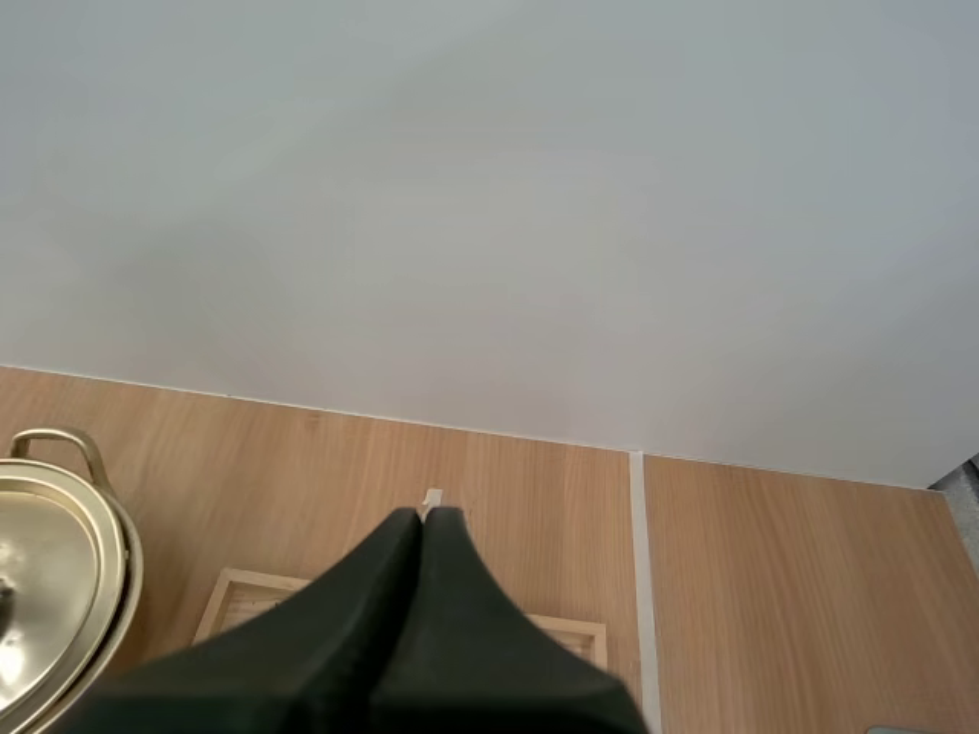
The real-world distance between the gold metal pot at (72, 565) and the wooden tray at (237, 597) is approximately 3.9 inches.
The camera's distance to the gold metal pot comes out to 13.4 inches.
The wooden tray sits 15.6 inches from the camera.
